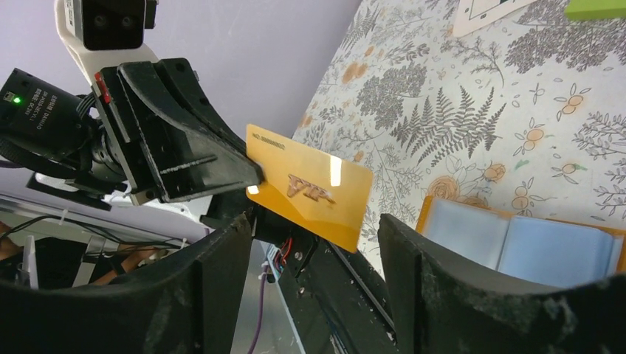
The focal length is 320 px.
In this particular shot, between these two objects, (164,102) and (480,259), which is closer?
(164,102)

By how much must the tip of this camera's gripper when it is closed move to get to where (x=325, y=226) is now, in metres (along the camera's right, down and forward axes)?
(0.006, 0.008, 0.033)

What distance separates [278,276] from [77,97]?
39.9cm

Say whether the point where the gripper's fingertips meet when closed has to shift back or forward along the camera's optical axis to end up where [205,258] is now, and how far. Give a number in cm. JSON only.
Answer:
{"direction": "back", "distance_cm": 5.8}

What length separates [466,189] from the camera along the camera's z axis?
1.005 feet

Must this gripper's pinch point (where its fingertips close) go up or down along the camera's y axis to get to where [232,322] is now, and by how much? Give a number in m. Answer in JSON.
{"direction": "down", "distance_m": 0.034}

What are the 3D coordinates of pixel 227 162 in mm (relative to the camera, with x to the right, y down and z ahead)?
(-57, -12, 204)

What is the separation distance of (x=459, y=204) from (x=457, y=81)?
172 mm

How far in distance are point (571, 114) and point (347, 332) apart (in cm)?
30.8

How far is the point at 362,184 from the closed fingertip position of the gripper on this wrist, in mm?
32

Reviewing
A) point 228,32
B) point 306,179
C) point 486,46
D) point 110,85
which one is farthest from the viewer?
point 228,32

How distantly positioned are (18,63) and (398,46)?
68.6 cm

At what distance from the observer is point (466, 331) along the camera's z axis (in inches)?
2.42

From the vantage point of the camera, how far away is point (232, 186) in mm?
207

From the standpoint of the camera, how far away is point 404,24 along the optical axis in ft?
1.66

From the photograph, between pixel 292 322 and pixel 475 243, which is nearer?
pixel 475 243

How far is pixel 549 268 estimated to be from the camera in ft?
0.70

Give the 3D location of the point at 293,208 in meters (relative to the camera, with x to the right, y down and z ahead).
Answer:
(-0.014, 0.017, 0.191)

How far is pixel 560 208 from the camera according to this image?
9.17 inches

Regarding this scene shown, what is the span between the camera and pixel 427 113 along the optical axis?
388 mm

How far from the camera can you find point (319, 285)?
44.9 cm

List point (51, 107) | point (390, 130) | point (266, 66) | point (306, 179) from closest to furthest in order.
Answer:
1. point (306, 179)
2. point (51, 107)
3. point (390, 130)
4. point (266, 66)

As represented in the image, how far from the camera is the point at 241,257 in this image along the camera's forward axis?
12.8 centimetres

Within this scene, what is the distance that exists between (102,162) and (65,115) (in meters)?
0.04

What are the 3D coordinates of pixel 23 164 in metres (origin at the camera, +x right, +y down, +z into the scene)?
(-0.234, -0.013, 0.253)

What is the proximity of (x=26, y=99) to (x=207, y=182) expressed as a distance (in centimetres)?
14.9

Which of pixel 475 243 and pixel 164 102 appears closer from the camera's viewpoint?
pixel 164 102
